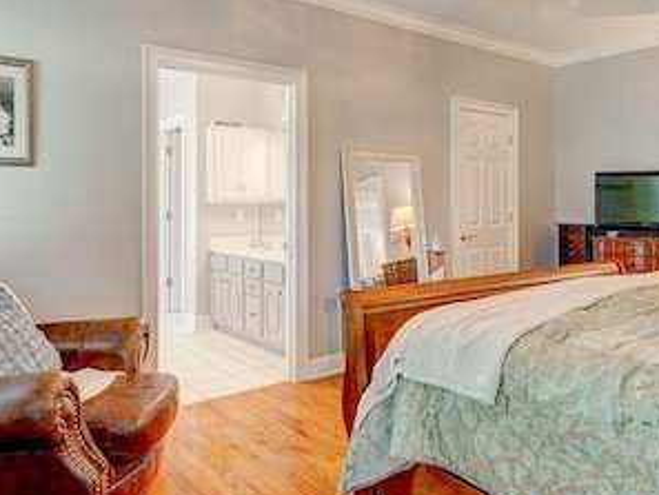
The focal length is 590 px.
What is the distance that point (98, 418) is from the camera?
2.17 meters

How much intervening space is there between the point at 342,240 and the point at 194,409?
1435mm

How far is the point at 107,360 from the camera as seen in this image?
2.73m

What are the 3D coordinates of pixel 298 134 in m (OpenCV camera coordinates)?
(-0.20, -0.76, 3.84)

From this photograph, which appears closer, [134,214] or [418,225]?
[134,214]

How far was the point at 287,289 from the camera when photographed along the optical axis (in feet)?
13.3

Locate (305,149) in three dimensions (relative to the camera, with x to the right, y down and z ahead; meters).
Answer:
(-0.15, -0.66, 3.86)

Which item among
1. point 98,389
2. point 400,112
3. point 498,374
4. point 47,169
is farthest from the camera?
point 400,112

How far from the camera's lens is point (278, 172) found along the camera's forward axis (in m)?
5.65

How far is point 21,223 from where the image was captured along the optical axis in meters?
2.95

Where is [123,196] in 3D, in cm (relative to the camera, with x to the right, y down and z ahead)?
(-111, -30, 323)

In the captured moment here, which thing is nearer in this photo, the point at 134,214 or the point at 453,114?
the point at 134,214

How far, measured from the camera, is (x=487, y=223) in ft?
16.6

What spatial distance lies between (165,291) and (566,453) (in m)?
5.00

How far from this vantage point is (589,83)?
527 cm

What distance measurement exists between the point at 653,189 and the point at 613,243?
564 mm

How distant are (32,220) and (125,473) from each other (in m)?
1.42

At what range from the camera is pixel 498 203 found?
5.16 m

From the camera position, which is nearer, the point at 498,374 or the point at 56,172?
the point at 498,374

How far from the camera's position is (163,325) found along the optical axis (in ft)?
19.0

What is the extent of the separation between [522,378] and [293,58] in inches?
110

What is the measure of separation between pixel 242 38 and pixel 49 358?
2.15 meters

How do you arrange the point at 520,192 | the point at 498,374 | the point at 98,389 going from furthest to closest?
the point at 520,192 → the point at 98,389 → the point at 498,374
